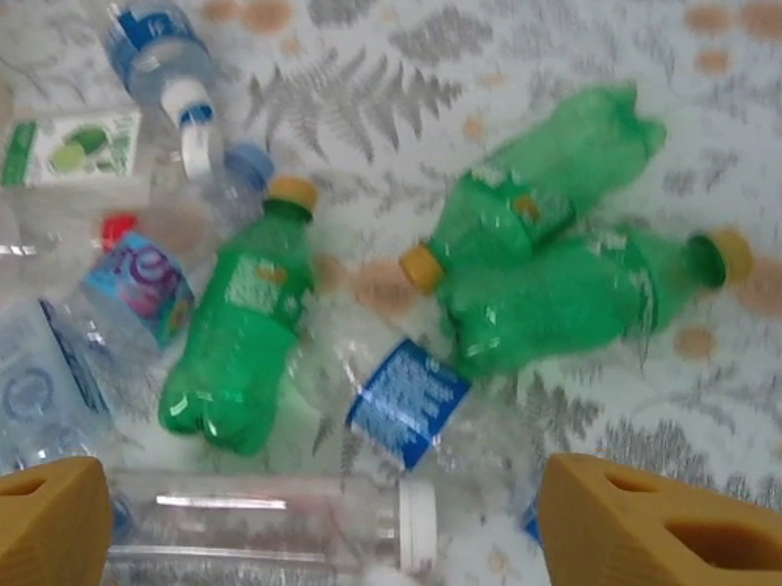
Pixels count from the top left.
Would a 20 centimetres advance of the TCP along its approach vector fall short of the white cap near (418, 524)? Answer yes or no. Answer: no
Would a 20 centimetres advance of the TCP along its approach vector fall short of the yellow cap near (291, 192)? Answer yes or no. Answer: yes
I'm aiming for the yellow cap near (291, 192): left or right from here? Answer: left
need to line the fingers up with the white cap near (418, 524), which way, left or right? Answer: right
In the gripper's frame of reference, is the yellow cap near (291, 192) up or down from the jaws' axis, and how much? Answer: down by 5.2 centimetres
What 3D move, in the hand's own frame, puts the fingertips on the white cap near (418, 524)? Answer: right by 4.3 centimetres, down by 15.2 centimetres and forward by 12.4 centimetres
